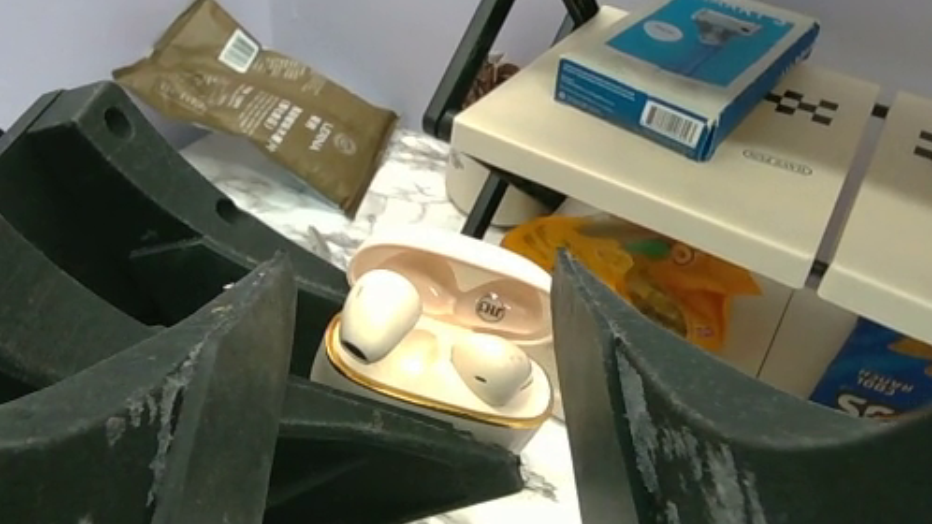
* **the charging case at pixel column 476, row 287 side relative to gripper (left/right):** Right.
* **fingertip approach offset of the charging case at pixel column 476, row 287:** 1 cm.
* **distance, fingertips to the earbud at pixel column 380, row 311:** 1 cm.
